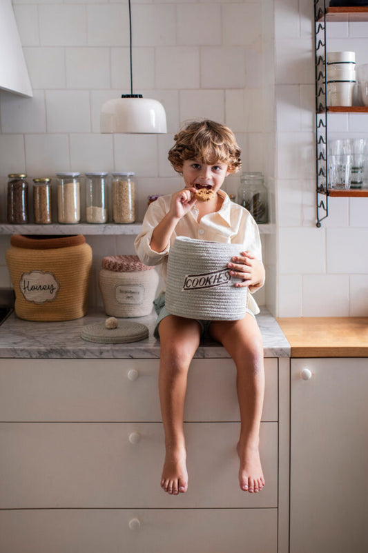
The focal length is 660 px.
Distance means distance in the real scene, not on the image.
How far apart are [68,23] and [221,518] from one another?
1.83 meters

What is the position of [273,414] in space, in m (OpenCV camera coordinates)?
(0.28, 0.43, 2.05)

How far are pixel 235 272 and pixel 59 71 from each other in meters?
1.14

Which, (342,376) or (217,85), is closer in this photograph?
(342,376)

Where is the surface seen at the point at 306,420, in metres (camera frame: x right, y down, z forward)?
(0.38, 0.45, 2.05)

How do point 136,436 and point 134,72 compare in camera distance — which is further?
point 134,72

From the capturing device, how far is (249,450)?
1.89m

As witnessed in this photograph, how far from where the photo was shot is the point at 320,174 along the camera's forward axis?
225cm

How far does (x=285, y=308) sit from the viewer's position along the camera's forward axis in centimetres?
237

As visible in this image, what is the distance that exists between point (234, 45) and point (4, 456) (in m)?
1.66

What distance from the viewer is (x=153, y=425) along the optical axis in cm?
205

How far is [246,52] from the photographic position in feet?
8.02

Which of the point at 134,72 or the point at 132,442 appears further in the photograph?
the point at 134,72

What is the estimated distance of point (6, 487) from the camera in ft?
6.86

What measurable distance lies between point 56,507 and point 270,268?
3.66 feet

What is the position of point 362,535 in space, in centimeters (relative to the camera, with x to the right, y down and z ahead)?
(57, 83, 211)

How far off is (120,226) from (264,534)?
1.16 metres

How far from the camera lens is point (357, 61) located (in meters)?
2.28

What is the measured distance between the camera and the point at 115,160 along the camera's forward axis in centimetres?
251

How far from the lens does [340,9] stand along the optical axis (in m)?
2.09

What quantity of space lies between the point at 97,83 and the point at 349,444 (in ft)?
5.13
